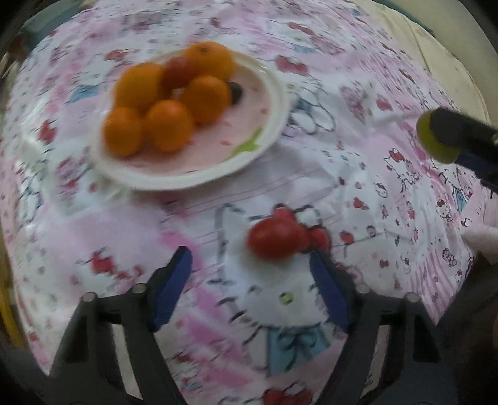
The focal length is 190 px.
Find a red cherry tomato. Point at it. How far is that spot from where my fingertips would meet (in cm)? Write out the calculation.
Where the fingertips would meet: pixel (249, 249), depth ≈ 13.1 cm
Red cherry tomato: pixel (274, 238), depth ≈ 12.6 cm
Ahead = object depth - fingertip depth = 12.6 - 13.1 = -0.5 cm
Right of the fingertips ≈ 1.6 cm
Down from the fingertips ≈ -0.9 cm
Total distance = sqrt(ahead^2 + right^2 + down^2) = sqrt((-0.5)^2 + 1.6^2 + (-0.9)^2) = 1.9 cm
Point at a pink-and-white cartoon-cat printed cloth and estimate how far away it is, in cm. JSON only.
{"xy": [249, 334], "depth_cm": 11.2}
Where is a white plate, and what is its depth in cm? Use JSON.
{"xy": [118, 169], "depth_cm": 12.5}
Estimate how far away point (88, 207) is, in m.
0.124
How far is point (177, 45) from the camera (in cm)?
18.7
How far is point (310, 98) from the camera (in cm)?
18.2
